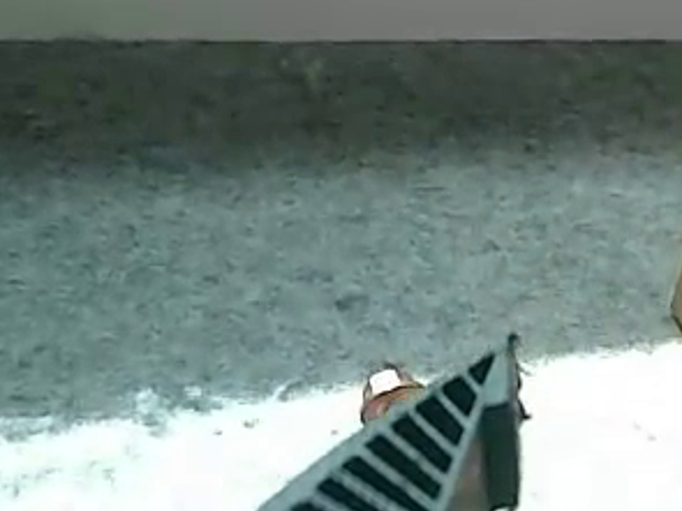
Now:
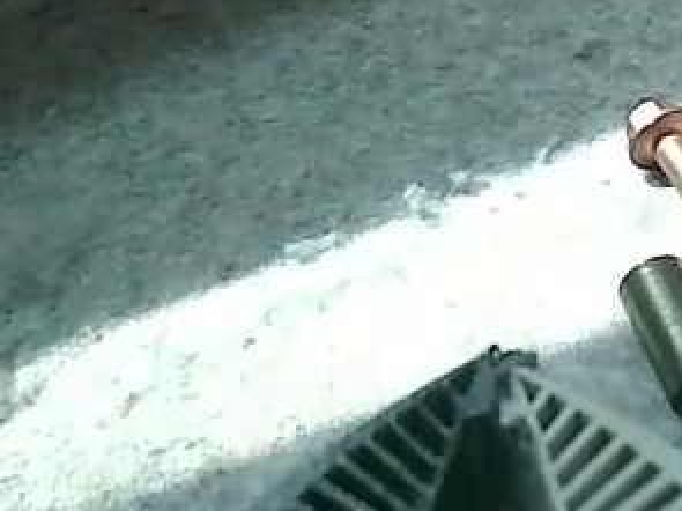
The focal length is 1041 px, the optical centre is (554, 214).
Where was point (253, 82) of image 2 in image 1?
[11, 237]
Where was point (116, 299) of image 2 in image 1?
out of view
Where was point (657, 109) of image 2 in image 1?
[397, 379]
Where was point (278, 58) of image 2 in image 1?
[45, 222]
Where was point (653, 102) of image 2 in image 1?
[394, 371]
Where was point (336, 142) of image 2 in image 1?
[79, 323]
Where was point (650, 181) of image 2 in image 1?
hidden
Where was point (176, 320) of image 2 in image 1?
out of view
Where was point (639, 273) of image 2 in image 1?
out of view
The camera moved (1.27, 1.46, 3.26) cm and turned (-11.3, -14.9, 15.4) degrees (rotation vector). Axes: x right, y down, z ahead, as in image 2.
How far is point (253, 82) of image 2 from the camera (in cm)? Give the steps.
In image 1: (11, 237)
Lens distortion: small
With the camera's turn undone = (11, 237) rotated by (11.3, 14.9, -15.4) degrees = (314, 136)
Shift in x = 314 - 253 = 61 px
Pixels from centre = 314 - 554 = -240 px
Depth = (focal length × move right - pixels from centre × move ahead) / shift = (1041 × 1.27 - (-240) × 3.26) / 61 = (1322.07 - (-782.4)) / 61 = 2104.47 / 61 = 34.5 cm
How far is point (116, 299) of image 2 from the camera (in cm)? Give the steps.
In image 1: out of view, so can't triangulate
Depth ≈ 28.0 cm
